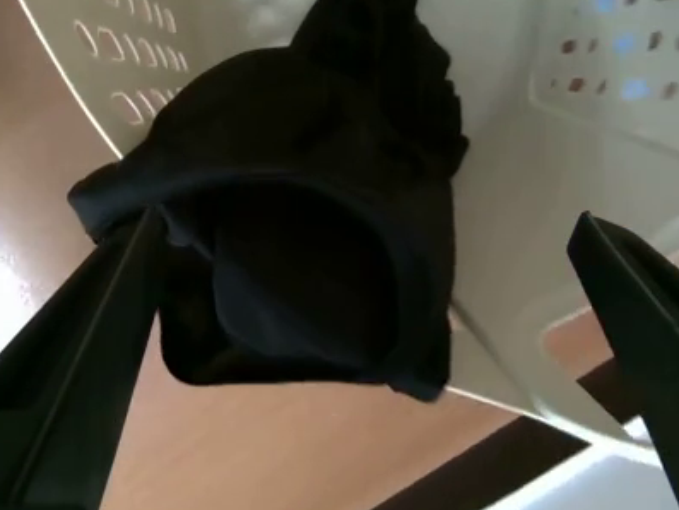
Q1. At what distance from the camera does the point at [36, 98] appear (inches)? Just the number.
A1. 20.6

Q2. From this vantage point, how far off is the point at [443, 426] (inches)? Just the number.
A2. 25.7

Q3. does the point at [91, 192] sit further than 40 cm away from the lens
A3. Nope

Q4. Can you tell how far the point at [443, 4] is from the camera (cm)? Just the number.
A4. 49.7

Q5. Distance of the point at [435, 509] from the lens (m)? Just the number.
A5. 0.626

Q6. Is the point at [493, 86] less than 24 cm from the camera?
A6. Nope

